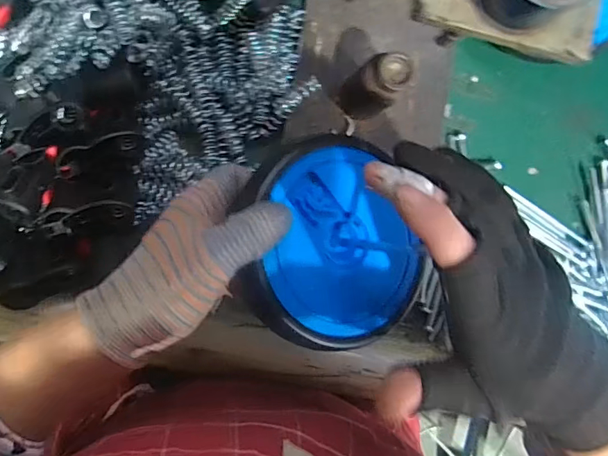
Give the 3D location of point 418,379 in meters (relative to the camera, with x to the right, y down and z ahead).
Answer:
(0.052, 0.070, 0.222)

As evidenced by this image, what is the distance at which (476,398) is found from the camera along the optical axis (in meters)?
0.238

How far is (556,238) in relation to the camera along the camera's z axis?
46.3 cm

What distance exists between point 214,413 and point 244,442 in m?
0.038

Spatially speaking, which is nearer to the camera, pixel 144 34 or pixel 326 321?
pixel 326 321

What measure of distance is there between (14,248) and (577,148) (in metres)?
0.506

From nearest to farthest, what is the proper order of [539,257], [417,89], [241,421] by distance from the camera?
[539,257] < [241,421] < [417,89]

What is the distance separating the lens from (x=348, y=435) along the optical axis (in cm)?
33.1

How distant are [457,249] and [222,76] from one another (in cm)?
25.7

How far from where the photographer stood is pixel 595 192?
471mm

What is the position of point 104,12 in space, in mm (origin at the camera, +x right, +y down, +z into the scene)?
(-147, -159, 321)

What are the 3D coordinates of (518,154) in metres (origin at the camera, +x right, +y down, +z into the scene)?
(0.204, -0.072, 0.475)

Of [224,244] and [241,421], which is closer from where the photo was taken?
[224,244]

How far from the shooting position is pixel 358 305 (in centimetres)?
29.2

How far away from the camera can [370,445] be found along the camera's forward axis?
12.96 inches

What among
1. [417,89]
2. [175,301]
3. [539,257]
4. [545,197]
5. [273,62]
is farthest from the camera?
[545,197]

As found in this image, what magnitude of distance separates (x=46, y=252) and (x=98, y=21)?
173 millimetres

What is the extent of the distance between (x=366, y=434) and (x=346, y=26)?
33.2 centimetres

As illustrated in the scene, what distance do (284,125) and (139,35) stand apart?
13.8 centimetres

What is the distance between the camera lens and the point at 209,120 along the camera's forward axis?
37.8 cm

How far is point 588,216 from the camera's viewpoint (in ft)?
1.546

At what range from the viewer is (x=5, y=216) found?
29.8 centimetres

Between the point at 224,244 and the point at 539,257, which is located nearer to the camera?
the point at 224,244
